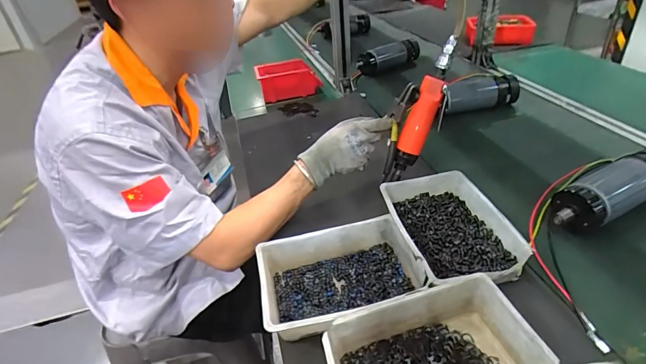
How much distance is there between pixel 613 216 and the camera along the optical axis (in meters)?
0.574

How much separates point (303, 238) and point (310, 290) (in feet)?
0.243

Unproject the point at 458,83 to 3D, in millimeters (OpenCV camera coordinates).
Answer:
(337, -246, 947)

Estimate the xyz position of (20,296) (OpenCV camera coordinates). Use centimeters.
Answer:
(-131.0, 49.7, 164.9)

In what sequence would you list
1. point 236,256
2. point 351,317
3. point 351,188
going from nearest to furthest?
point 351,317 → point 236,256 → point 351,188

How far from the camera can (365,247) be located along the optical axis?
22.48 inches

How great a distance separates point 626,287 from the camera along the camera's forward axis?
545 mm

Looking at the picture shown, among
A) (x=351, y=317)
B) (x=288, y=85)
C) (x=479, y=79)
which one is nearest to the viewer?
(x=351, y=317)

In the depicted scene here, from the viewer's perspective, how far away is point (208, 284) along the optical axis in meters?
0.720

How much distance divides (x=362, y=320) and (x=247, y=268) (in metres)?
0.362

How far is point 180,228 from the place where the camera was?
0.542m

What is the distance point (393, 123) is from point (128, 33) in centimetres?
42.5

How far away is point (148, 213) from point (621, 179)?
2.312ft

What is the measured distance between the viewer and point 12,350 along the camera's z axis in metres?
1.469

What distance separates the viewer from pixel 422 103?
23.82 inches

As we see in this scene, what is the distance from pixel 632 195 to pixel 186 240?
67.2cm

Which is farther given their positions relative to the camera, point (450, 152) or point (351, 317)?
point (450, 152)

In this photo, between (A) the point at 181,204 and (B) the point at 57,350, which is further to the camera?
(B) the point at 57,350

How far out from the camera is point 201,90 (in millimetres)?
805

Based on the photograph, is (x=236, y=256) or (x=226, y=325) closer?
(x=236, y=256)

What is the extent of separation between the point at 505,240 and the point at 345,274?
22.7 cm

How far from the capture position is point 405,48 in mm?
1258

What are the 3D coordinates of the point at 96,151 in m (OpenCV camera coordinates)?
(-0.294, -0.039, 0.494)
